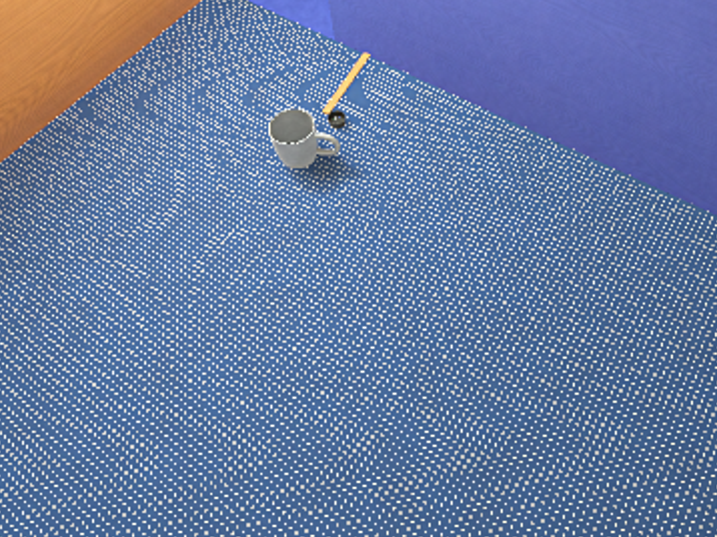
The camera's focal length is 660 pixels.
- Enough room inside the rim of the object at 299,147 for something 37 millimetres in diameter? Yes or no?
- yes
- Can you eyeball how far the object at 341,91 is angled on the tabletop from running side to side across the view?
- approx. 62 deg
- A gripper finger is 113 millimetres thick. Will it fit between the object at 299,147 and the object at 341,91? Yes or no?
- no
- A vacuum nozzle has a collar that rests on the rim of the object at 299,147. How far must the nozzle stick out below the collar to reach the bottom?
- approx. 70 millimetres
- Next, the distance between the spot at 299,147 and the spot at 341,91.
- approx. 197 millimetres
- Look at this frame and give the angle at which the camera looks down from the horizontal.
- approx. 60 deg
